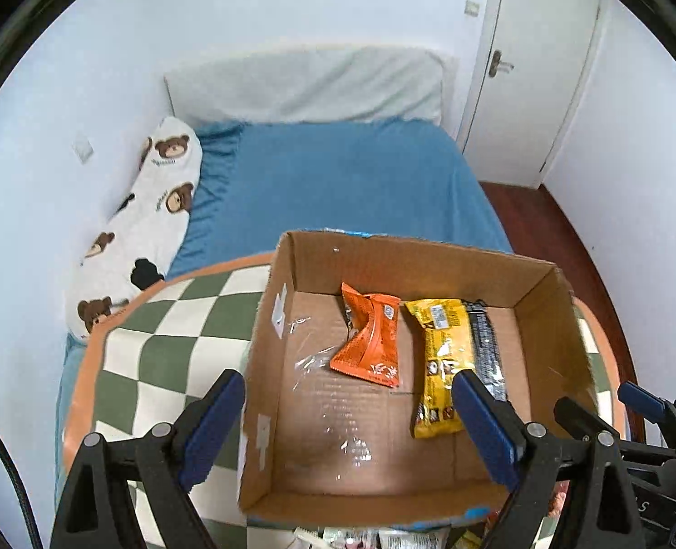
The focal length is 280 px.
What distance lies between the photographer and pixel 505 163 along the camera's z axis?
163.3cm

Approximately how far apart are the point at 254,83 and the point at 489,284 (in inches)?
55.31

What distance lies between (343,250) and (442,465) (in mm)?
255

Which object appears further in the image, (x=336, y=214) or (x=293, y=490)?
(x=336, y=214)

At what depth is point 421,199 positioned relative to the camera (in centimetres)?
94.7

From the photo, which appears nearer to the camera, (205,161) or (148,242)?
(148,242)

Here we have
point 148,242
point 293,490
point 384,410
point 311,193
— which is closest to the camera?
point 293,490

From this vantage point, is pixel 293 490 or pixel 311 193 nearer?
pixel 293 490

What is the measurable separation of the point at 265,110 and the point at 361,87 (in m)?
0.501

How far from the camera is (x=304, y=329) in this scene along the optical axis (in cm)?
31.2

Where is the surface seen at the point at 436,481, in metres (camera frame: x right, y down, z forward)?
(0.102, 0.217, 0.220)

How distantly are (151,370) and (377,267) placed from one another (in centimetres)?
29.2

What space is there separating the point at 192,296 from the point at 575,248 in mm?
2199

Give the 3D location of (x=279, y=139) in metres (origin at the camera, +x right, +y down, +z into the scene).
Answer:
(-0.273, -0.632, 1.175)

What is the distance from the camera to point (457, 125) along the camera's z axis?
1.412 meters

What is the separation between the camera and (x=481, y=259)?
27.8 centimetres

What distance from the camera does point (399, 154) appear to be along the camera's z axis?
1.109 metres

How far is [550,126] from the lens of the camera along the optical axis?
4.304 ft

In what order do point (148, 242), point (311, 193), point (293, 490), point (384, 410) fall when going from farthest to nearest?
1. point (311, 193)
2. point (148, 242)
3. point (384, 410)
4. point (293, 490)

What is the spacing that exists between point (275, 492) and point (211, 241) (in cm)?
81.3

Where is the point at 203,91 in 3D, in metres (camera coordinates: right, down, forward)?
(-0.704, -0.957, 1.098)

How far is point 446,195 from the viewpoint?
0.958 metres

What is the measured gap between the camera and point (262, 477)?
0.186 metres
